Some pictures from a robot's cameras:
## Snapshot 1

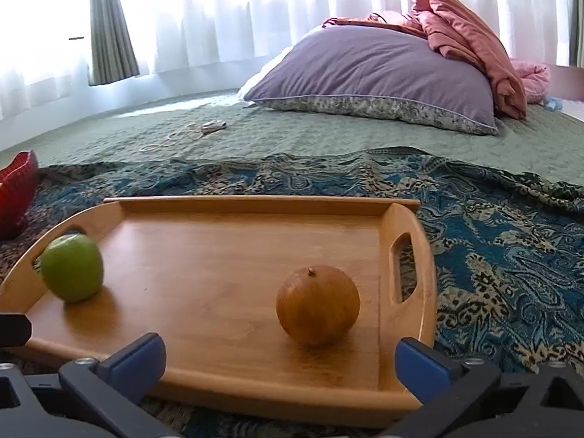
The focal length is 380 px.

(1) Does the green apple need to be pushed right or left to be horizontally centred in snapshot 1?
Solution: right
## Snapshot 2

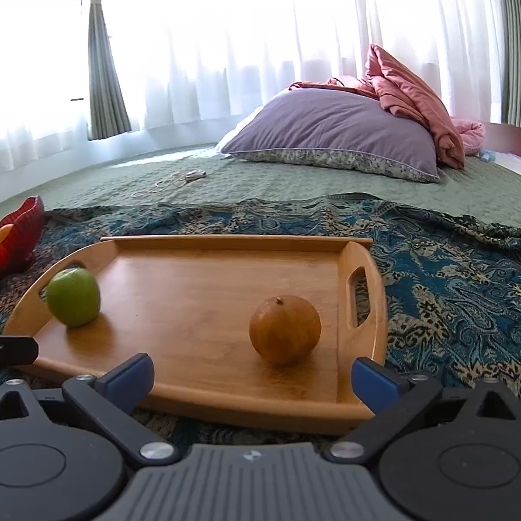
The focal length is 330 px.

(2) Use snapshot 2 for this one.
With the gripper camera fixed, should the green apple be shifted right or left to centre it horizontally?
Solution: right
